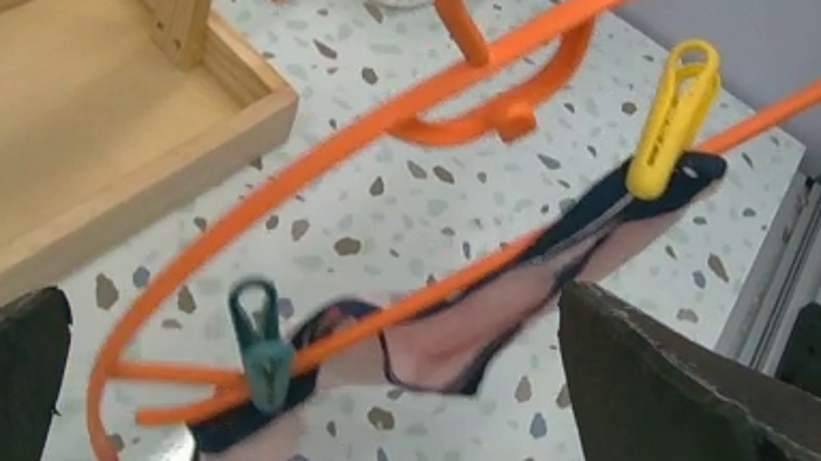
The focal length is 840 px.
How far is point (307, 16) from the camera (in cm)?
75.5
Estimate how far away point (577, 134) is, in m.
0.757
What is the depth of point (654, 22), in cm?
86.4
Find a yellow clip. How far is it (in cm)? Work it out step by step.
Location: (669, 121)
Edges: (647, 111), (700, 130)
Apparent size = sqrt((700 - 647)^2 + (130 - 111)^2) = 56 px
Physical size: about 1.9 cm
Distance = focal length * physical size / apparent size = 840 * 1.9 / 56 = 28.5 cm
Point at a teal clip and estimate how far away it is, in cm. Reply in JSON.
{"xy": [258, 348], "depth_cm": 29.2}
